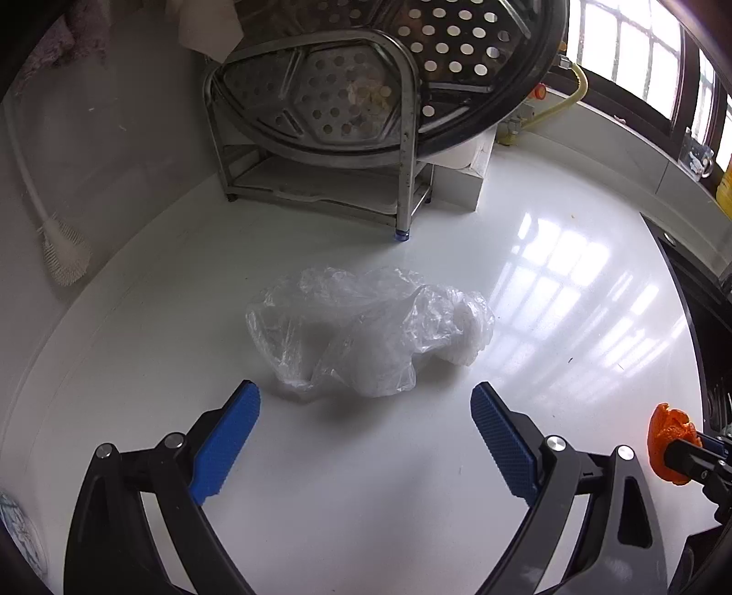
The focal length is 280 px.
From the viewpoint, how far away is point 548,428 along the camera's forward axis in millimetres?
130

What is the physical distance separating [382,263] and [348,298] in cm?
7.9

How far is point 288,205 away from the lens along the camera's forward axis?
0.878 feet

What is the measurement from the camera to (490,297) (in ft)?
0.627

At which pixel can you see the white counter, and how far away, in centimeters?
(366,504), 11.3 centimeters

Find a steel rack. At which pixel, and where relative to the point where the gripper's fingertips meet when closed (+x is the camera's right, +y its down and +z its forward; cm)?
(316, 137), offset (-4.0, -17.4, 6.7)

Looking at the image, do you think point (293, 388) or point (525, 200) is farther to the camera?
point (525, 200)

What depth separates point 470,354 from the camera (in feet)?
0.467

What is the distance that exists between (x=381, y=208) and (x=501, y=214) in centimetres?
13.6

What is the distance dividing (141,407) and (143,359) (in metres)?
0.039

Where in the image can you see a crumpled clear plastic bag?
(366, 329)

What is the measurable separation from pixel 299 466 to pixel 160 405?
10.4cm

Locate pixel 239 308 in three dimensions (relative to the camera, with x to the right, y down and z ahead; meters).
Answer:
(-0.092, 0.001, 0.189)

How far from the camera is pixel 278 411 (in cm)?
14.4

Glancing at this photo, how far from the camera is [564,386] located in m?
0.144

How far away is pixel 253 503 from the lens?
11.0 cm

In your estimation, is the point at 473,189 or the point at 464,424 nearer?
the point at 464,424

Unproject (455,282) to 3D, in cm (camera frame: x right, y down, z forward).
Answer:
(6.7, -1.8, 20.1)

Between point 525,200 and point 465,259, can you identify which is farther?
point 525,200

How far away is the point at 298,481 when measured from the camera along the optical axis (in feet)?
0.393
